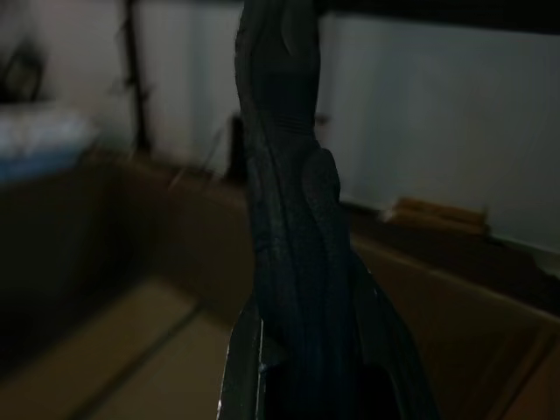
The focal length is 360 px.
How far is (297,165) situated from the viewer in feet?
0.270

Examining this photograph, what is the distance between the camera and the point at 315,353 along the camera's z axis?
0.065 metres

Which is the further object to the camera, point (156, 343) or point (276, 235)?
point (156, 343)

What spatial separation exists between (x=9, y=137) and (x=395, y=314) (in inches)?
25.84

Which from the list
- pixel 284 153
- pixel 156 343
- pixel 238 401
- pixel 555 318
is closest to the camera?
pixel 238 401

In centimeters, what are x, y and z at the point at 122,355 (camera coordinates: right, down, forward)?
(-15.8, 15.0, 34.8)

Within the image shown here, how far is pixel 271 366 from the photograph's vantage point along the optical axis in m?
0.065

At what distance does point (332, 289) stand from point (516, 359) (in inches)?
9.54

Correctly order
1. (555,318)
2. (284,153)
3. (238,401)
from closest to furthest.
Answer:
(238,401), (284,153), (555,318)

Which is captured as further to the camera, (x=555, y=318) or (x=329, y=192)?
(x=555, y=318)

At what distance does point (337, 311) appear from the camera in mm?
67

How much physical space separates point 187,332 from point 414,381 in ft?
1.160

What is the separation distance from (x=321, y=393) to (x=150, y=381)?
0.322 meters

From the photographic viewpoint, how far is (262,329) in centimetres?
7.1

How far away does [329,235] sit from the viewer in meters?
0.072

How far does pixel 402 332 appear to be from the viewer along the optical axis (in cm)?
7.4

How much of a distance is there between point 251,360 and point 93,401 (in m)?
0.322

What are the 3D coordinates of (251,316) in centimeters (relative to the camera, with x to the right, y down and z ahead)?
(-0.6, 2.5, 7.7)

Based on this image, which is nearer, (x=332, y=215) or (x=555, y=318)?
(x=332, y=215)

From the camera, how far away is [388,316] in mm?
74

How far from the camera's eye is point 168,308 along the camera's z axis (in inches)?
15.84

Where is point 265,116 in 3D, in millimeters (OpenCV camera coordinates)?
(-4, -24, 95)

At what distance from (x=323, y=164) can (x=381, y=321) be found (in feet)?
0.123
